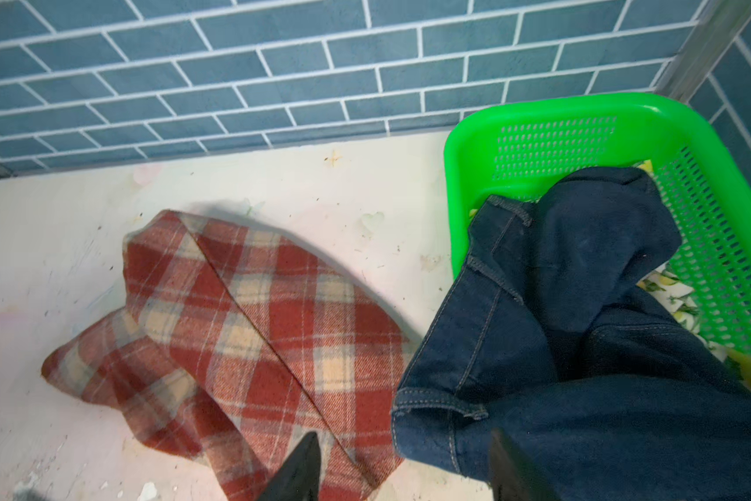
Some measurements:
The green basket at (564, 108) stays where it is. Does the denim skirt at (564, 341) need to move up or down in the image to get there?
up
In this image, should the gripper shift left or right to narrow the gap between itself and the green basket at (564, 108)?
right
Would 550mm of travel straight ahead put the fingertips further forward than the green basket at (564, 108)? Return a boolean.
true
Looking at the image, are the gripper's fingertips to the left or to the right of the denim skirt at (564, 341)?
left
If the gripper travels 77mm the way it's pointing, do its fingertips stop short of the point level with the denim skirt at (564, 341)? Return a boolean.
true
